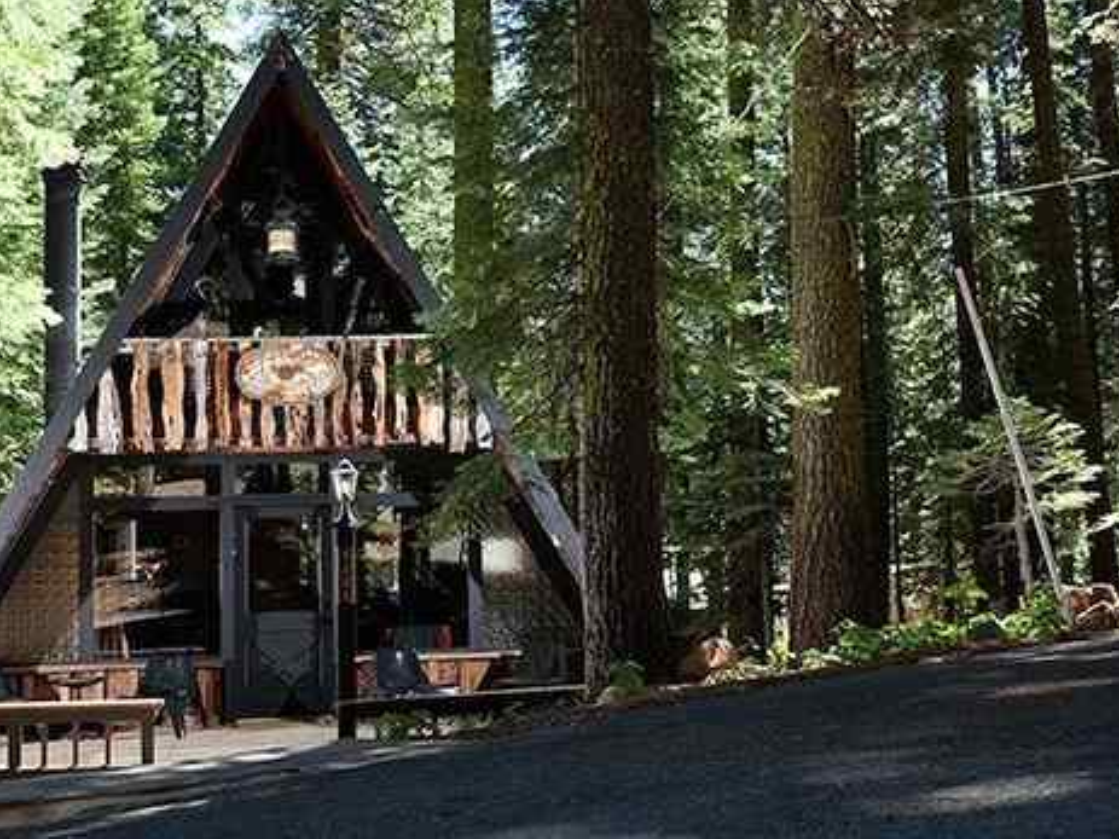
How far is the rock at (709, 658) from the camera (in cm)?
834.4
